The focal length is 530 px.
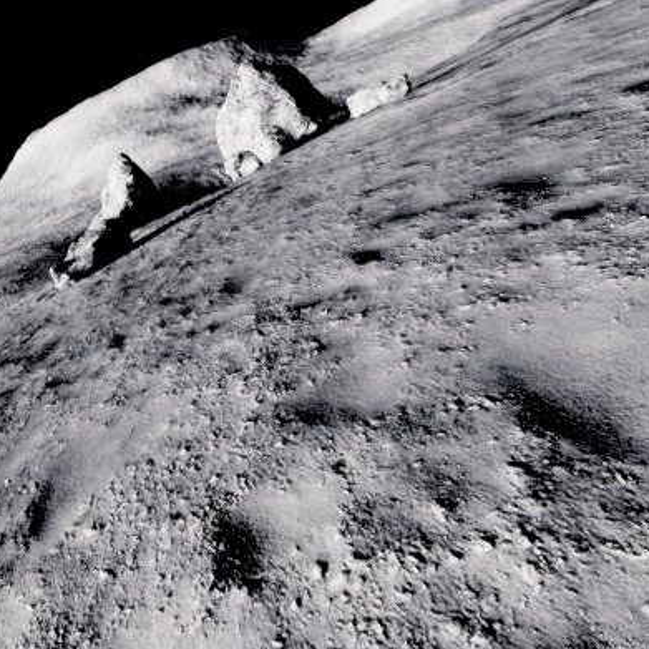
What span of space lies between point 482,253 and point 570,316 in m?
1.63

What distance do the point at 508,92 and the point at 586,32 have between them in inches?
160

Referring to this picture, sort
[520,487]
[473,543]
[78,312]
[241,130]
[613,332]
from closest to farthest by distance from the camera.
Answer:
1. [473,543]
2. [520,487]
3. [613,332]
4. [78,312]
5. [241,130]

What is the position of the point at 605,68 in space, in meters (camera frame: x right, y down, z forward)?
(4.80, -4.32, 9.39)

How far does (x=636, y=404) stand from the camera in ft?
8.59

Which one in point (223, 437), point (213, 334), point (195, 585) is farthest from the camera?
point (213, 334)

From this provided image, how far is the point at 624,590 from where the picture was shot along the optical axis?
6.17 ft

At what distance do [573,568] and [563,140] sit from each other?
6.32 meters

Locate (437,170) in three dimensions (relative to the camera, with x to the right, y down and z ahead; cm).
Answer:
(177, -237, 850)

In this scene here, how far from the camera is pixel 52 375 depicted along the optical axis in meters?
7.96

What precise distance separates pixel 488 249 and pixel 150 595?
3.98 m

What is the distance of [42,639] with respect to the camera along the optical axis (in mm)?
3011

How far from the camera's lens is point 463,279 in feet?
15.4

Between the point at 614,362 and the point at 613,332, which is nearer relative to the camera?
the point at 614,362

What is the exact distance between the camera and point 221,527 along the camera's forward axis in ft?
10.4

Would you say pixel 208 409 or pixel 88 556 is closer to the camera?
pixel 88 556

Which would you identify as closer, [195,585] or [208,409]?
[195,585]

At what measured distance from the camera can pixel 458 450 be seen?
2.87 meters

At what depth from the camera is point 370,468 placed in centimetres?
304

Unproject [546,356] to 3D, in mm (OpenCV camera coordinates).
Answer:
(1381, 205, 3255)

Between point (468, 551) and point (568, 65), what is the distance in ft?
38.0

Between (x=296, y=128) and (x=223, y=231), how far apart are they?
22.1 meters

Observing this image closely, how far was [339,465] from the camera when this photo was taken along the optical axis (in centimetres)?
319
